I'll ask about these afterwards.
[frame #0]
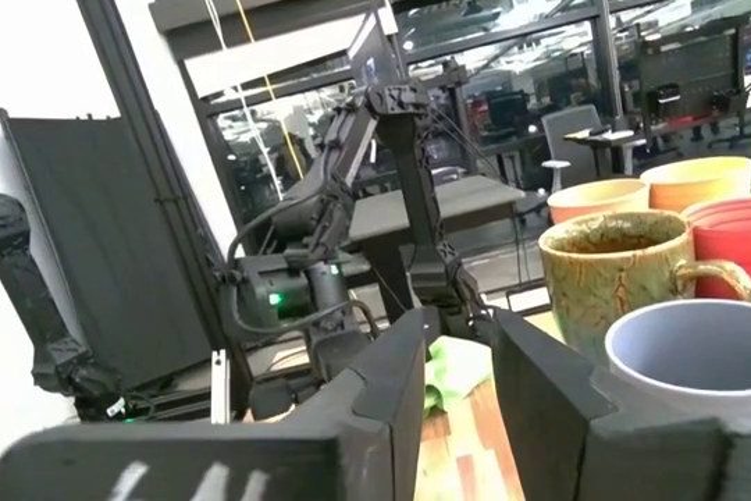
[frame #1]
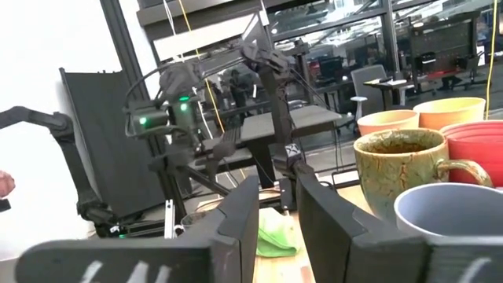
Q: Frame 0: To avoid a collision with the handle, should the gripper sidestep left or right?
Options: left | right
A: left
